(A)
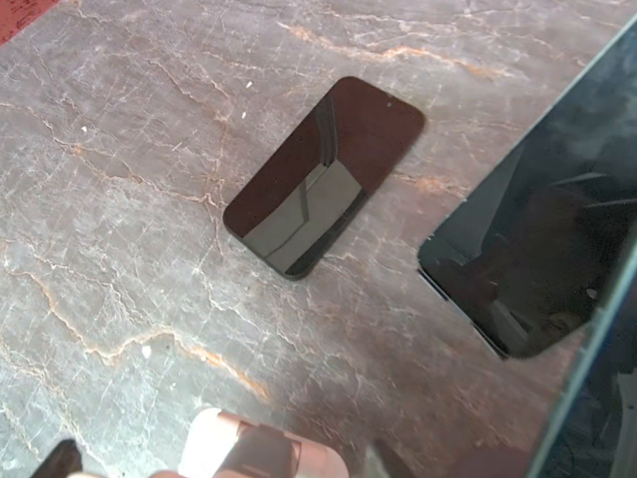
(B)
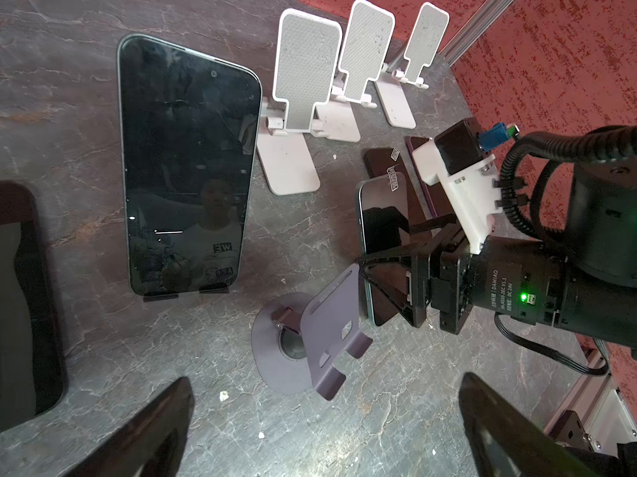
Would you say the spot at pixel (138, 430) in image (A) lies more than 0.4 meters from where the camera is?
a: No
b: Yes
a

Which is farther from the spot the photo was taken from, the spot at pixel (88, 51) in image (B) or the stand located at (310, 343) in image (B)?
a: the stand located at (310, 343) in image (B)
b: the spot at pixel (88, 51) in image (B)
b

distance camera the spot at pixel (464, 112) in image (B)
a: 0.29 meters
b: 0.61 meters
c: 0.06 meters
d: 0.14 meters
b

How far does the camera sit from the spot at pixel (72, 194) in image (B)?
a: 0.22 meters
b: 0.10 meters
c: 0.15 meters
a

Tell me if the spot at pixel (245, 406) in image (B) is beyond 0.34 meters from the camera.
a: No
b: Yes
a

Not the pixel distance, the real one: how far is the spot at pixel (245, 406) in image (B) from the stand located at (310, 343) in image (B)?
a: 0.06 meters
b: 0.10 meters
b

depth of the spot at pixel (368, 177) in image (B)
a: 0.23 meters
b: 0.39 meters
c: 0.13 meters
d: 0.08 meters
b

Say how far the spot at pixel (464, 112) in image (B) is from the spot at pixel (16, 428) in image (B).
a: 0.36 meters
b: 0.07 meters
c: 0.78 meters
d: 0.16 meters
c

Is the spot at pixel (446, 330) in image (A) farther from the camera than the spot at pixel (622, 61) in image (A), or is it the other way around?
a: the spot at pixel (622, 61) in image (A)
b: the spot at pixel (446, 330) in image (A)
b

